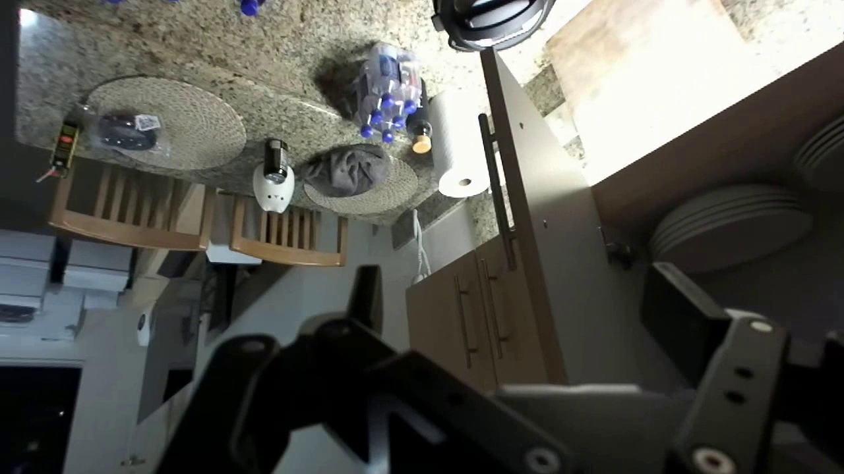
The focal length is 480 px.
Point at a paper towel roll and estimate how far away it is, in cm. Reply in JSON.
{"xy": [461, 175], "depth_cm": 136.8}
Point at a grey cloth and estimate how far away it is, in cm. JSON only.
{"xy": [350, 170], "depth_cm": 145.3}
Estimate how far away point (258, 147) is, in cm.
140.4
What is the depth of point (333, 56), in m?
1.265
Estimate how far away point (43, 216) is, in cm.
330.7
